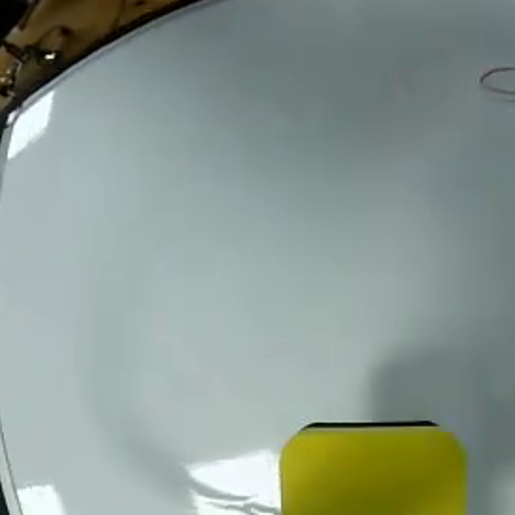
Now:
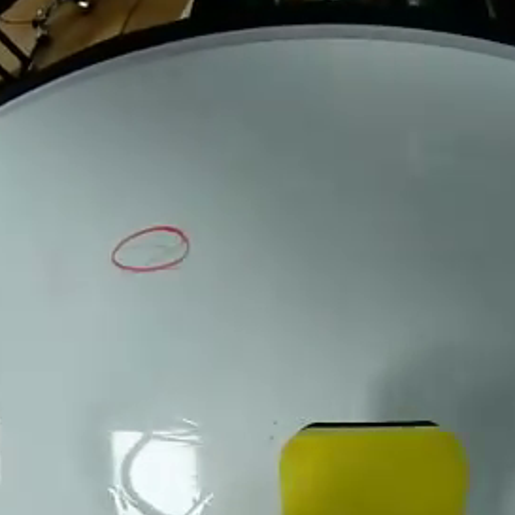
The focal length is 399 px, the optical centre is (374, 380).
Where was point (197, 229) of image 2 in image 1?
out of view
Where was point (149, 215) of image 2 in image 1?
[498, 62]
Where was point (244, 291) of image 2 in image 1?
out of view
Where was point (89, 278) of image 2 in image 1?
[460, 101]
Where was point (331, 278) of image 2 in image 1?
out of view
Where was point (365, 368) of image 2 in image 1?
out of view
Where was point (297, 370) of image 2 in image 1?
out of view
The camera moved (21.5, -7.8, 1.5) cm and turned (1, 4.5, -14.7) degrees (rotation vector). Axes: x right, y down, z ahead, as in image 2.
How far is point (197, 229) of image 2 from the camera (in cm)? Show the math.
Match in image 1: out of view, so can't triangulate
Depth by eye ~ 16.5 cm
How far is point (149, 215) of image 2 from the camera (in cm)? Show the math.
Match in image 1: (498, 62)
Lens distortion: too large to triangulate
Depth by eye ~ 16.4 cm
